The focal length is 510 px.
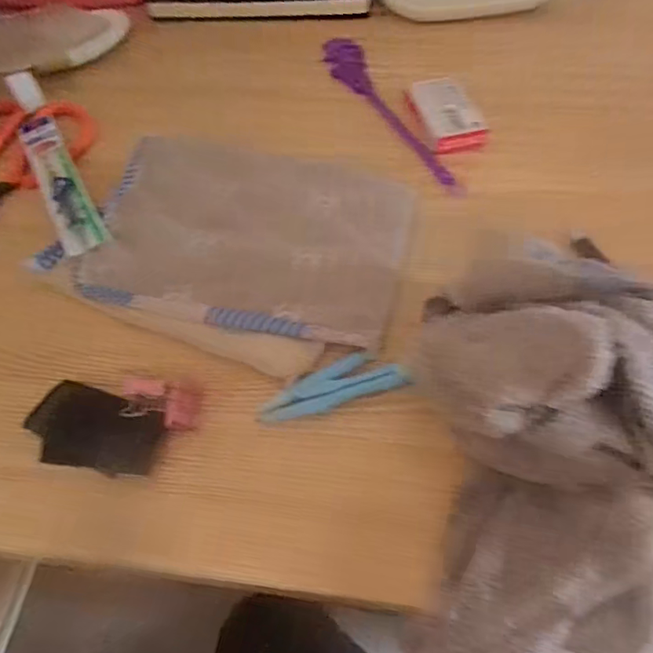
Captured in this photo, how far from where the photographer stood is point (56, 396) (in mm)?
257

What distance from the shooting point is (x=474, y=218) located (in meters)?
0.320

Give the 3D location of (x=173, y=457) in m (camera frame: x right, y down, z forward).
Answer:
(-0.072, 0.061, 0.241)

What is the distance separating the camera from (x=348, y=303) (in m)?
0.280

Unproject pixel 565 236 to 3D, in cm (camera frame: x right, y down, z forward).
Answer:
(14.1, -5.3, 30.2)

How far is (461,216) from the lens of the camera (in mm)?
320

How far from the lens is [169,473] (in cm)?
23.6

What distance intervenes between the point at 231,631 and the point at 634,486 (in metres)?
0.379

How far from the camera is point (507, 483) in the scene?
22.4cm

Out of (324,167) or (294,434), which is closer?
(294,434)

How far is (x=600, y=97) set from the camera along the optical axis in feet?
1.301

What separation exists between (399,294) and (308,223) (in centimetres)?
7.2

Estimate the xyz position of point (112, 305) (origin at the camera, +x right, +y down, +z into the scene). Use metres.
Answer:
(-0.120, -0.012, 0.287)

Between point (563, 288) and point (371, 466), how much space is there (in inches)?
4.47

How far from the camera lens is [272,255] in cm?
29.8

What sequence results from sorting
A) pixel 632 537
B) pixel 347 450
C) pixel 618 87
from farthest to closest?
pixel 618 87, pixel 347 450, pixel 632 537

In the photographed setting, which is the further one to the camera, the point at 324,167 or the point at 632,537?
the point at 324,167

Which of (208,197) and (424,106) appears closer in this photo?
(208,197)

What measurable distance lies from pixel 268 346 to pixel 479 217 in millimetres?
157

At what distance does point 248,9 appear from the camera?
1.615 ft

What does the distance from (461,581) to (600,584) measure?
0.169 feet

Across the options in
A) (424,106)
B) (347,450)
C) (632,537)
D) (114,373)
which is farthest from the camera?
(424,106)

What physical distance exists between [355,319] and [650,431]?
0.463 feet
